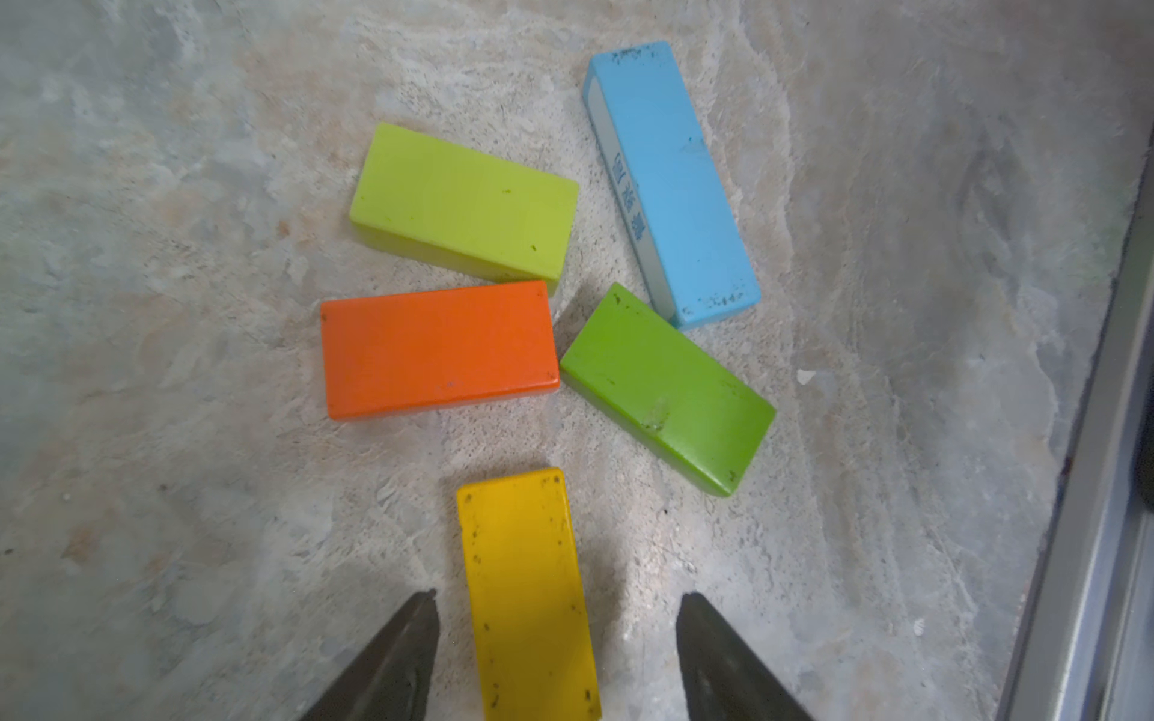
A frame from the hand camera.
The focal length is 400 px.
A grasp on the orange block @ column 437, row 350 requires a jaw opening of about 28 mm.
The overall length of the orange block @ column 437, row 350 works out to 56 mm.
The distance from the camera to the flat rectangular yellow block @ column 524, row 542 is 99 mm.
